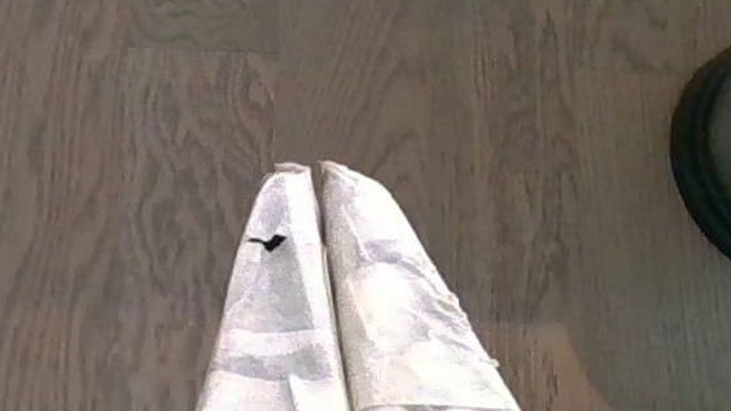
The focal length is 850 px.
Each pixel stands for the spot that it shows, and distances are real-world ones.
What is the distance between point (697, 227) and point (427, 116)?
0.248 m

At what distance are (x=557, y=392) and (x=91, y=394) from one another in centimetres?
37.0

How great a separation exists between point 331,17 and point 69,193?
27.3 cm

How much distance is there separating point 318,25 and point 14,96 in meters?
0.267

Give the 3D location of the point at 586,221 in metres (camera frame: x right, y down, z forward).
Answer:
(0.180, 0.014, 0.740)

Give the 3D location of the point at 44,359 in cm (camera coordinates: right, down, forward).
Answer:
(-25.0, 12.0, 62.1)

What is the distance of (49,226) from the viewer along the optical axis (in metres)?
0.648

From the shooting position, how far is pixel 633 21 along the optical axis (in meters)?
0.800

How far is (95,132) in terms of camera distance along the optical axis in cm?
67.6

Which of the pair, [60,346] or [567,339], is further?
[567,339]

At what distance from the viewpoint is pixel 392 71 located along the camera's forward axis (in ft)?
2.435

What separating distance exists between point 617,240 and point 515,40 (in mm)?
194

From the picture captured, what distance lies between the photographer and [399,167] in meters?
0.719

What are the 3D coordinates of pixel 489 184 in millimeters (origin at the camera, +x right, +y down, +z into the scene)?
(100, -17, 731)

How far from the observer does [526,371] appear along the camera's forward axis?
0.695 meters

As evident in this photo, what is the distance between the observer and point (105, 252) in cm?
65.2

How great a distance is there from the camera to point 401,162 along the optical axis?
2.368ft

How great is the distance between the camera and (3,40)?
0.681m

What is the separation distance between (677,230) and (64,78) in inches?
21.00
